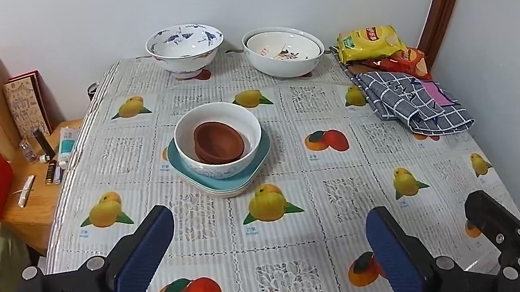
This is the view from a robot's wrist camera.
With pixel columns counted from the left edge, is the yellow snack bag at pixel 377,42's column minus the centre column positive or negative?
positive

When adding a border on one side to centre the yellow snack bag at pixel 377,42, which side is left without a border, left or right?
left

